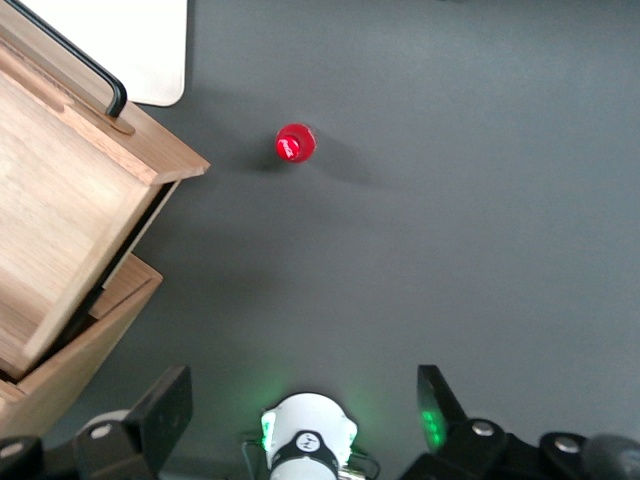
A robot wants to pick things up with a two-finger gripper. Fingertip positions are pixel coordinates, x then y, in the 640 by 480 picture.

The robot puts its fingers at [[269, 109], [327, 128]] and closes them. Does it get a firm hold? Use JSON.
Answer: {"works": false, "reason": "misses"}

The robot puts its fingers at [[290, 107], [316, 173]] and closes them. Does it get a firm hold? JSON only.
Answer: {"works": false, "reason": "slips"}

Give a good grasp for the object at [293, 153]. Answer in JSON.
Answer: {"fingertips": [[263, 136], [321, 151]]}

